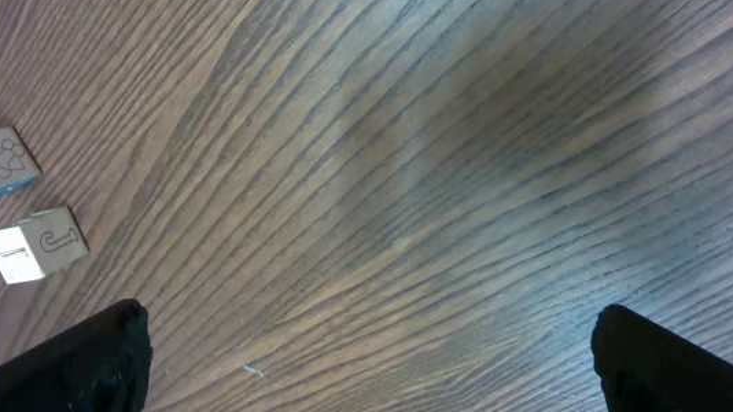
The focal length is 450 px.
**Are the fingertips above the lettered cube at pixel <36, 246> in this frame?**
No.

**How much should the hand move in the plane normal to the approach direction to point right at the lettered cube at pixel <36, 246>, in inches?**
The gripper should go 7.2 in to the left and 2.6 in down.

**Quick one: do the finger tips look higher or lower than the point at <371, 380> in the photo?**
The finger tips are higher in the photo.

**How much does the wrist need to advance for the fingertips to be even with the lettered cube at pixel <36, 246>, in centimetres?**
12.1 cm or so.

